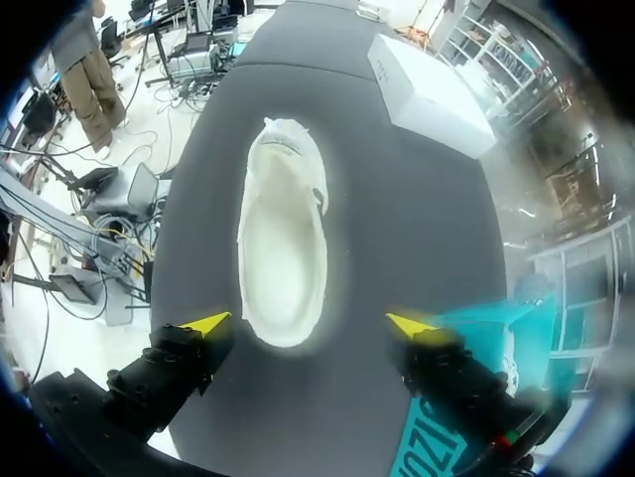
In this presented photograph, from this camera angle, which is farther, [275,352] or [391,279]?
[391,279]

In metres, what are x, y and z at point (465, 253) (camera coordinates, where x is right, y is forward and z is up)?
(0.301, 0.325, -0.024)

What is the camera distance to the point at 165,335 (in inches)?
2.51

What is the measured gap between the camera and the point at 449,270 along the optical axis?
0.309m

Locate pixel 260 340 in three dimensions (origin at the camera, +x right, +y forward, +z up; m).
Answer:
(-0.063, 0.239, -0.125)

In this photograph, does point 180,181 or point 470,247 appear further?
point 470,247

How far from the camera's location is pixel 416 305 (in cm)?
28.3

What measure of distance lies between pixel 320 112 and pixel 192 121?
52.35 inches

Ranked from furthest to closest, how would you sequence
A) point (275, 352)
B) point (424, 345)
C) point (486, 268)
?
point (486, 268), point (275, 352), point (424, 345)

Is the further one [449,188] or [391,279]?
[449,188]

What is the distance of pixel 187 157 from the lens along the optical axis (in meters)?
0.282

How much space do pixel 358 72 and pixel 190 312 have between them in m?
0.647

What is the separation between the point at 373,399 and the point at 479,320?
19.0 cm

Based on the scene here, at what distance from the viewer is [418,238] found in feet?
1.022

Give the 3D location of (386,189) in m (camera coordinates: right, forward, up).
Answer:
(0.125, 0.323, 0.086)

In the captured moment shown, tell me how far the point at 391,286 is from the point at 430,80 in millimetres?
461

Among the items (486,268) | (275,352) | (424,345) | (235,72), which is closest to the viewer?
(424,345)

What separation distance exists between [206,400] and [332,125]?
1.610 feet

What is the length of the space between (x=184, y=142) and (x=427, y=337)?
1.532m

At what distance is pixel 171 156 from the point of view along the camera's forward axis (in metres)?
1.062

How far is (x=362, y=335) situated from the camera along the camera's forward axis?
10.24 inches

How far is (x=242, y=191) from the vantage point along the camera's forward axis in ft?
0.927

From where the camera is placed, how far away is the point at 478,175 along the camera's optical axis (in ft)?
1.309
